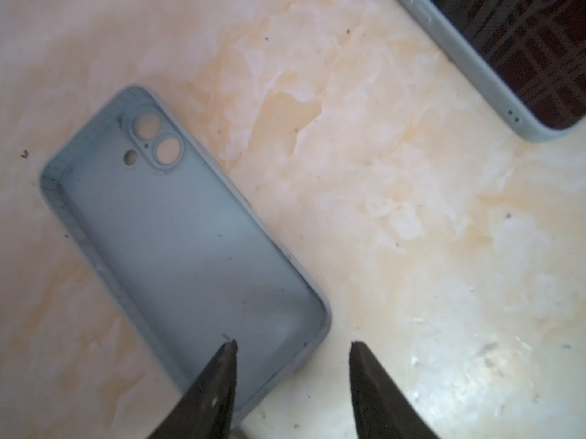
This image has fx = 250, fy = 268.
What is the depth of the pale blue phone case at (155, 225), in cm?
12.1
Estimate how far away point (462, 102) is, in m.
0.125
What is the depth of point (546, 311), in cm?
11.3
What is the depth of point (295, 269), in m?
0.120
